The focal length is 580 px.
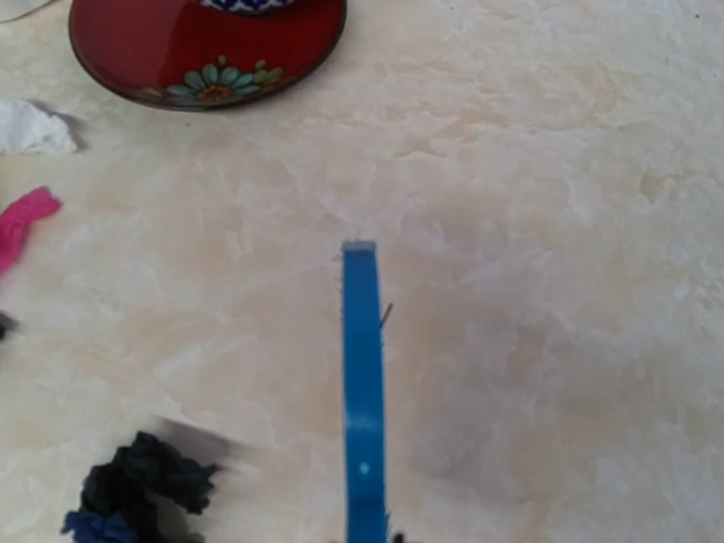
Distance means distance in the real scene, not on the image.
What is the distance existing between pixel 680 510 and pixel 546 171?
0.621 feet

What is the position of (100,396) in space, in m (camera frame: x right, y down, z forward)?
(-0.112, 0.054, 0.236)

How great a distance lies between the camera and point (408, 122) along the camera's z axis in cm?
31.0

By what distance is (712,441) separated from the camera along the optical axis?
25.9 centimetres

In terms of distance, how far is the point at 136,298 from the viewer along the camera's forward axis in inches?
10.06

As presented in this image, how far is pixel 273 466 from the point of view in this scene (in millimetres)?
234

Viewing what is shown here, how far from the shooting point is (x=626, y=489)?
9.68 inches

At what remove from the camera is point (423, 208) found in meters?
0.290

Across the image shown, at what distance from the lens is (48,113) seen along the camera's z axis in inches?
11.34

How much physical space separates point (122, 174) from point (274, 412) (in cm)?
14.2

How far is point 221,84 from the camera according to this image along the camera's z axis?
11.64 inches

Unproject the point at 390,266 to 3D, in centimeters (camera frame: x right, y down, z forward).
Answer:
(1.6, -0.3, 27.6)

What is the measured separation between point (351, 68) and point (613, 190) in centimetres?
16.5

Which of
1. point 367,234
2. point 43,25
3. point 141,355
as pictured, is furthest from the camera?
point 43,25

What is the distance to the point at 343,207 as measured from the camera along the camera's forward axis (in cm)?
28.5

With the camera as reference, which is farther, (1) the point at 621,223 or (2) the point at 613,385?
(1) the point at 621,223

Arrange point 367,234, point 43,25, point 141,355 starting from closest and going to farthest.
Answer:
1. point 141,355
2. point 367,234
3. point 43,25

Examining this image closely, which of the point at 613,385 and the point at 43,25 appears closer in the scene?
the point at 613,385

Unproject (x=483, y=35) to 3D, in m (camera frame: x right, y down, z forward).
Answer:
(0.080, -0.149, 0.344)

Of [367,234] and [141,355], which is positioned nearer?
[141,355]

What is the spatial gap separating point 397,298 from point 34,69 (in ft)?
0.804

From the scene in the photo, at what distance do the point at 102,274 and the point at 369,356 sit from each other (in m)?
0.192

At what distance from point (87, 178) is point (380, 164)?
0.496 ft
